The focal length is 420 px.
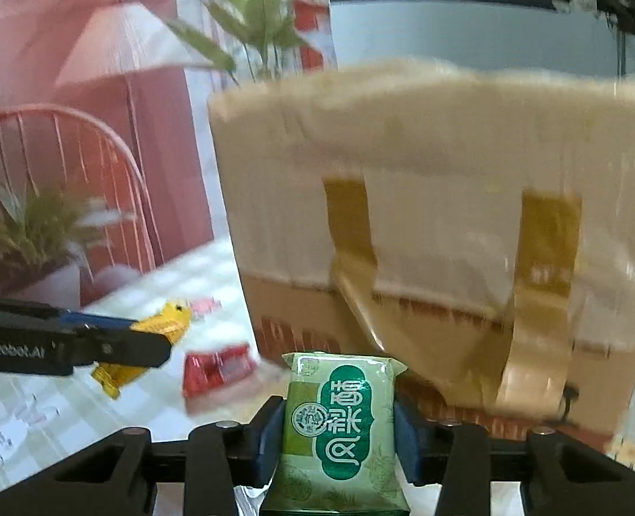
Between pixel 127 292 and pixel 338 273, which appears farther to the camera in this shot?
pixel 127 292

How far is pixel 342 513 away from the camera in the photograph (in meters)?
0.096

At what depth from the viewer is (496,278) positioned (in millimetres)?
194

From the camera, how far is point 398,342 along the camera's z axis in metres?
0.254

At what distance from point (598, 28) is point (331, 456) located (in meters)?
1.765

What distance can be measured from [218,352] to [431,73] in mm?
298

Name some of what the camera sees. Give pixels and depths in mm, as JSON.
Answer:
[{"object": "pink backdrop", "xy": [27, 38], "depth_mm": 438}, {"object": "red wrapper", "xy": [217, 374], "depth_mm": 345}, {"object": "green pastry packet", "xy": [339, 440], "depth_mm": 111}]

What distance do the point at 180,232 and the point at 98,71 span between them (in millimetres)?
308

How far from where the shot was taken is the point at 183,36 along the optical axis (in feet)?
2.055

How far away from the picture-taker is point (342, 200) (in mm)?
237

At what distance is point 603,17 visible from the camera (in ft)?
3.795

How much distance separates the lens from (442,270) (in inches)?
8.38

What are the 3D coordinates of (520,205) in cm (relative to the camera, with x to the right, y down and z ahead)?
(9.0, -2.5, 17.5)

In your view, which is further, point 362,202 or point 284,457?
point 362,202

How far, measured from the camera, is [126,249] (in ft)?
2.071

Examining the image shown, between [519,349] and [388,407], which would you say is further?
[519,349]

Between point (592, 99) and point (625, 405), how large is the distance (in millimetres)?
153

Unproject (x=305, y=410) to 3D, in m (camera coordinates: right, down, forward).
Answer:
(-0.004, 0.044, 0.117)
